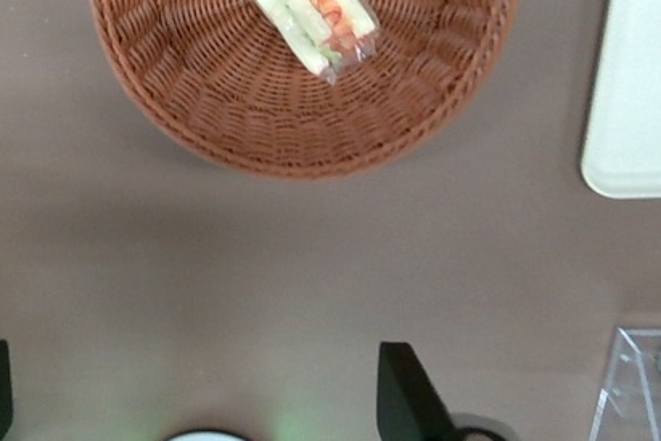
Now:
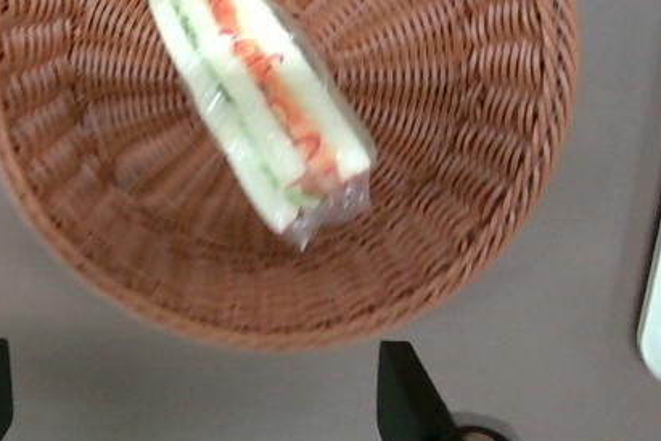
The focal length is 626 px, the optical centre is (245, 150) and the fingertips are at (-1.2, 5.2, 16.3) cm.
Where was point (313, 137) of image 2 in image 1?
[336, 11]
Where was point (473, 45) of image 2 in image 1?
out of view
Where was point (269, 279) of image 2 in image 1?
[305, 130]
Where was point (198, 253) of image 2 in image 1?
[251, 115]
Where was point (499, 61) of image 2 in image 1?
out of view
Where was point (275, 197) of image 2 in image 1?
[313, 52]
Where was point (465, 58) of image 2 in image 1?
out of view
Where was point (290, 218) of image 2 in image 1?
[323, 65]
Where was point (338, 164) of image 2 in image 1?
[353, 28]
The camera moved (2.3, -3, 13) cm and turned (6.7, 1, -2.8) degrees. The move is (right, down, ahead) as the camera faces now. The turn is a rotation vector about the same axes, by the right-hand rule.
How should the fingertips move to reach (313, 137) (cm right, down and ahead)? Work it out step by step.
Match in image 1: (336, 11)
Lens distortion: small
Without the rotation = (336, 11) rotated by (-6.7, -1, 2.8) degrees = (328, 91)
Disparity in y = 91 - 137 = -46 px
Pixels from centre = 91 - 150 = -59 px
Depth = (focal length * move down - pixels from centre * move ahead) / disparity = (626 * (-3) - (-59) * 13) / (-46) = (-1878 - (-767)) / (-46) = -1111 / (-46) = 24.2 cm
Right of the camera = (x - centre x) * depth / focal length = (313 - 245) * 24.2 / 626 = 2.6 cm
Down from the camera = (y - centre y) * depth / focal length = (137 - 150) * 24.2 / 626 = -0.5 cm
Offset = (right, down, depth) - fingertips = (2.6, -0.5, 24.2) - (-1.2, 5.2, 16.3) = (3.8, -5.7, 7.9) cm
Is that point where the fingertips would close? no
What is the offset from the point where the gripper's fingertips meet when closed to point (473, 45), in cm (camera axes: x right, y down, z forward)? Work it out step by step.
Match in image 1: out of view, so can't triangulate
Estimated depth ≈ 32.8 cm
Right of the camera = (x - centre x) * depth / focal length = (473 - 245) * 32.8 / 626 = 11.9 cm
Down from the camera = (y - centre y) * depth / focal length = (45 - 150) * 32.8 / 626 = -5.5 cm
Offset = (right, down, depth) - fingertips = (11.9, -5.5, 32.8) - (-1.2, 5.2, 16.3) = (13.1, -10.7, 16.5) cm
Is that point where the fingertips would close? no
